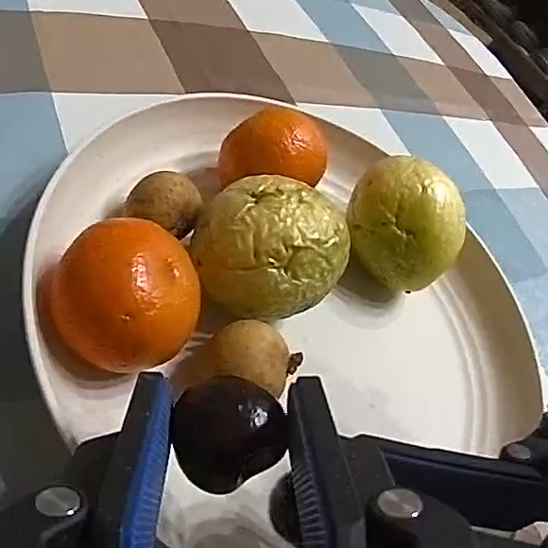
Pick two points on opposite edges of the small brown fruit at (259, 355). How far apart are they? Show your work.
Actual size ≈ 2.6 cm
Opposite edges: (210, 339), (294, 367)
Size in pixels = √((294 − 210)² + (367 − 339)²) = 89 px
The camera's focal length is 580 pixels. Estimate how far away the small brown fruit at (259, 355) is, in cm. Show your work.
Distance = focal length × actual size / size in pixels = 580 × 2.6 / 89 = 16.9 cm
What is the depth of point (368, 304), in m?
0.224
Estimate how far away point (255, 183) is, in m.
0.176
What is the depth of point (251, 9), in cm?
35.0
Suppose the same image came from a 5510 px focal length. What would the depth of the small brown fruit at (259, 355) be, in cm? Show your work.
Distance = focal length × actual size / size in pixels = 5510 × 2.6 / 89 = 161.0 cm
